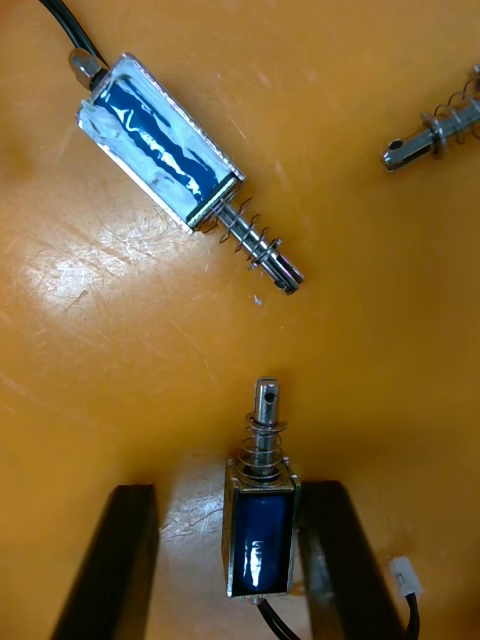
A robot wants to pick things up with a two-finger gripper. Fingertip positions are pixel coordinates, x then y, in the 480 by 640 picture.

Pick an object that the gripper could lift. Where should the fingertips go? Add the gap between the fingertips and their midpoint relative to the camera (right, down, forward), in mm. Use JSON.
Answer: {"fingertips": [[184, 481], [348, 489]], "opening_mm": 41, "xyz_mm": [9, 44, 97]}

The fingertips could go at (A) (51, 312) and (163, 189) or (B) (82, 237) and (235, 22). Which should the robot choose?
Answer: B

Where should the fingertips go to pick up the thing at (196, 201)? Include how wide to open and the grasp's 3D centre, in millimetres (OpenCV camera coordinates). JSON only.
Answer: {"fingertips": [[148, 259], [277, 124]], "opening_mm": 38, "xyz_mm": [-4, -24, 82]}

